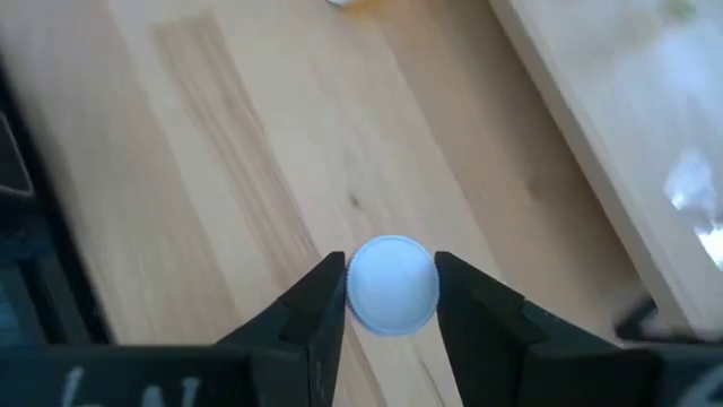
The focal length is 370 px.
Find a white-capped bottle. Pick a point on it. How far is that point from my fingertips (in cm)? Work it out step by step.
Where the fingertips would meet: at (395, 267), depth ~ 10.9 cm
White-capped bottle: at (391, 286), depth ~ 9.8 cm
Ahead = object depth - fingertip depth = 9.8 - 10.9 = -1.1 cm
Right of the fingertips ~ -0.2 cm
Down from the fingertips ~ 0.3 cm
Total distance = sqrt(ahead**2 + right**2 + down**2) = sqrt((-1.1)**2 + (-0.2)**2 + 0.3**2) = 1.2 cm
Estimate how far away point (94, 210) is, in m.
0.170
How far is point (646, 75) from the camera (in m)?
0.221
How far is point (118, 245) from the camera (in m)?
0.170
